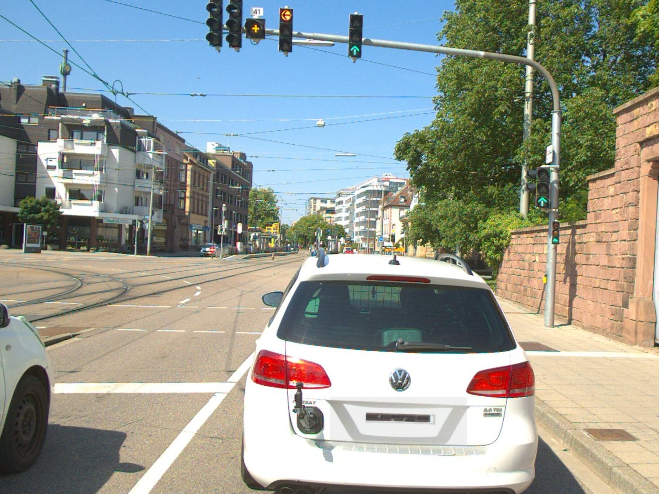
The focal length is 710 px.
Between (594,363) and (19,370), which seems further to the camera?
(594,363)

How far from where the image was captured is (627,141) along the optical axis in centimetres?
1208

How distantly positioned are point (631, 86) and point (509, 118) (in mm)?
4144

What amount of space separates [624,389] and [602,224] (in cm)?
655

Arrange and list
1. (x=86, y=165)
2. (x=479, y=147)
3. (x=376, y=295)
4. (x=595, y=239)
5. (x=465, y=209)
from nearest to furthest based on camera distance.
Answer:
(x=376, y=295) → (x=595, y=239) → (x=479, y=147) → (x=465, y=209) → (x=86, y=165)

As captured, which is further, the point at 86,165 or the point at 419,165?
the point at 86,165

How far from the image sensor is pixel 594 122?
19329 mm

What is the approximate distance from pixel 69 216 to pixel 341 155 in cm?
3003

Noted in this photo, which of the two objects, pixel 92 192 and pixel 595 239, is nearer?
pixel 595 239

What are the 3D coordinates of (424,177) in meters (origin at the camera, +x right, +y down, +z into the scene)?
(3.92, -2.76, 29.13)

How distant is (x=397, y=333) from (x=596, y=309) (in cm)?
1086

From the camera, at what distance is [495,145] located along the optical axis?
2535 cm

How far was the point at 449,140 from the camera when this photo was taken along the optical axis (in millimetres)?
24764

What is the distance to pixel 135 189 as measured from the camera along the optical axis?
251 ft

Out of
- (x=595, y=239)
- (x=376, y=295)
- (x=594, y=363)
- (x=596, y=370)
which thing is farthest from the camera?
(x=595, y=239)

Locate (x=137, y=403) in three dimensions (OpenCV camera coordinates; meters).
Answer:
(-1.80, 1.40, 6.77)

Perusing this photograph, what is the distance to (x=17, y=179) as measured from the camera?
7167 centimetres

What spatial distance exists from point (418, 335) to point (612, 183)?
10410mm

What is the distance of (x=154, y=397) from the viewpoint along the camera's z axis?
7033 millimetres

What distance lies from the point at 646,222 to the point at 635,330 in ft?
5.59

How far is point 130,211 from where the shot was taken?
73.6m

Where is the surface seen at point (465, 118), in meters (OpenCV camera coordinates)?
(4.53, -4.09, 23.38)

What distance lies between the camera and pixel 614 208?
41.6ft
